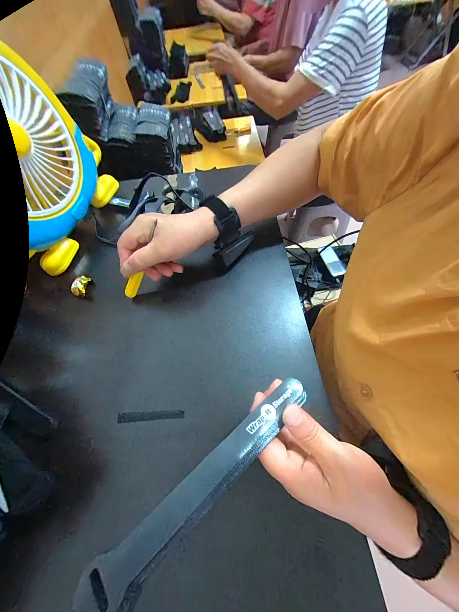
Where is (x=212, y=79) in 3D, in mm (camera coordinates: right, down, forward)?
(-85, -1138, 1127)

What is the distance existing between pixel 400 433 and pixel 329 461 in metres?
0.073

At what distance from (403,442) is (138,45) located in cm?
176.9

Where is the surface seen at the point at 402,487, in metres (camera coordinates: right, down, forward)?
(0.163, 0.171, 0.211)

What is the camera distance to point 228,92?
0.849m

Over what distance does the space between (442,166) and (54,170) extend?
48.2 centimetres

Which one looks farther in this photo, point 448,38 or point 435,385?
point 448,38

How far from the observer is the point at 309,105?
716mm

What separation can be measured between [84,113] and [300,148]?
0.527m

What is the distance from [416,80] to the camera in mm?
204

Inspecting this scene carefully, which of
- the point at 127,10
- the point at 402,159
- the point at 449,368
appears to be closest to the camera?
the point at 449,368

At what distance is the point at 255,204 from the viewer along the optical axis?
35.4cm

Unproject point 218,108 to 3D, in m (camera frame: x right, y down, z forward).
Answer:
(-0.051, -0.890, 1.012)

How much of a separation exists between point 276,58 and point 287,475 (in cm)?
155.5

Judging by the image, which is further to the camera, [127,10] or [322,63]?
[127,10]

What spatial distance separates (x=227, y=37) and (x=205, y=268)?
192.6 centimetres

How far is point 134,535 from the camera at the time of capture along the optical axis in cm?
14.7

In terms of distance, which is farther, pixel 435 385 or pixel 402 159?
pixel 402 159

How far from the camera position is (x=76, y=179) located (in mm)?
372

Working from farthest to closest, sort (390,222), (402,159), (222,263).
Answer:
(222,263) > (390,222) > (402,159)

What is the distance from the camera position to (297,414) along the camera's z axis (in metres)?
0.197

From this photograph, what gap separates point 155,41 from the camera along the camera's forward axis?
3.551 ft

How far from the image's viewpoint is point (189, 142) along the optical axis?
0.895 m
